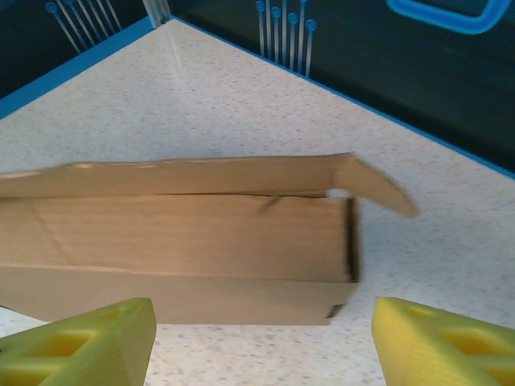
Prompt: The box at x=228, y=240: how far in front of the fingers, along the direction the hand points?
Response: 71 millimetres

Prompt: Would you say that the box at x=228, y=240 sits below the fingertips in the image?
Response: no

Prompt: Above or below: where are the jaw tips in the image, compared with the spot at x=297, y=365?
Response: above

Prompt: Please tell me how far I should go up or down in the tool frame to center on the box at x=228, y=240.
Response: down 23 millimetres

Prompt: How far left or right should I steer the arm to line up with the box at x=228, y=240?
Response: left 18 millimetres

